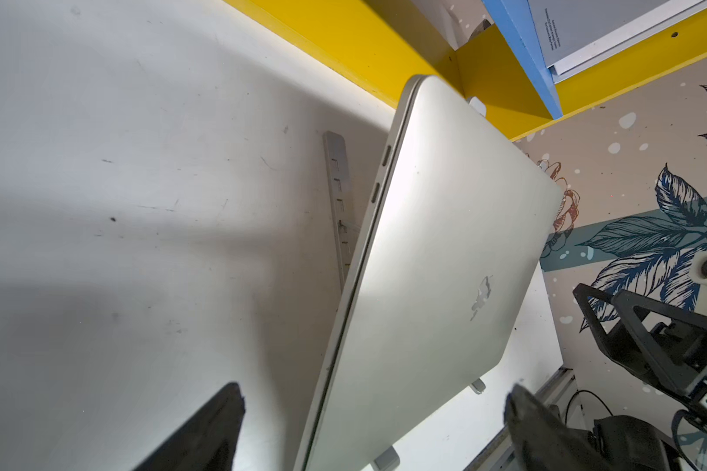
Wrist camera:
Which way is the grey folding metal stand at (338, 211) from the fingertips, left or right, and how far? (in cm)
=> 3.2 left
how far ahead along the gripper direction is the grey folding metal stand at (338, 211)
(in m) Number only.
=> 0.162
